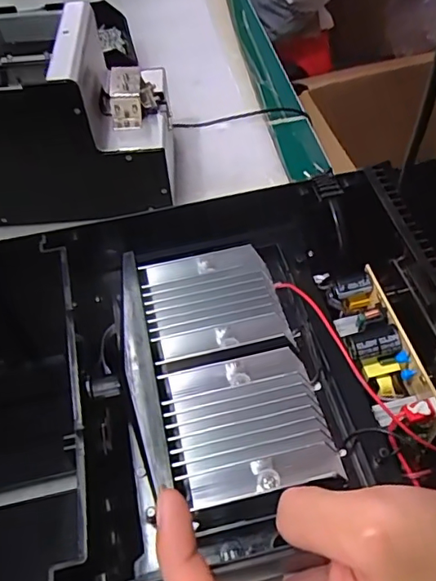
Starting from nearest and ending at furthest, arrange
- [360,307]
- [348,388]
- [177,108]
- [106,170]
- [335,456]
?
1. [335,456]
2. [348,388]
3. [360,307]
4. [106,170]
5. [177,108]

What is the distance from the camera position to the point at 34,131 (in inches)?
16.47

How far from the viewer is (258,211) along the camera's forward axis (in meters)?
0.322

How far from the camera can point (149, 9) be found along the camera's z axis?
76.5cm

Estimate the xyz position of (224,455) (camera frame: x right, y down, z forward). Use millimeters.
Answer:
(3, 80, 257)

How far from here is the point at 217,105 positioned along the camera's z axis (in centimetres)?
59.3

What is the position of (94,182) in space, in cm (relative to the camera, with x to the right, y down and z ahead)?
(-10.7, -9.4, 46.1)

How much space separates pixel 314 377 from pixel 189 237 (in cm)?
11.7

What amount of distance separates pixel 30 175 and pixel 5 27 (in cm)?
13.5

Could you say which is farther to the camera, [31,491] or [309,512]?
[31,491]

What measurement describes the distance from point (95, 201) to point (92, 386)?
25.7cm

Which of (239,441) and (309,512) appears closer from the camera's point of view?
(309,512)

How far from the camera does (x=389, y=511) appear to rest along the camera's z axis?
17.0 centimetres

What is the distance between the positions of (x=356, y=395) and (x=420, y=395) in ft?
0.111

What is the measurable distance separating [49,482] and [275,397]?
0.172 metres

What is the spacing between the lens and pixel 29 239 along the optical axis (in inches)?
11.73

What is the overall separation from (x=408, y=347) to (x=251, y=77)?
1.522 feet

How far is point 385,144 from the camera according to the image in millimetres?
1329

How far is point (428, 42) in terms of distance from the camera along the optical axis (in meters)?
1.873

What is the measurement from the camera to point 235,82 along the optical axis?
0.632 metres

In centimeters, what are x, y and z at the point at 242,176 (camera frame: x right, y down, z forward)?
(2.4, -11.0, 51.6)

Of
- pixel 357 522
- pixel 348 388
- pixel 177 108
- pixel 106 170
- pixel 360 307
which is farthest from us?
pixel 177 108

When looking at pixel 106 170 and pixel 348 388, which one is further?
pixel 106 170
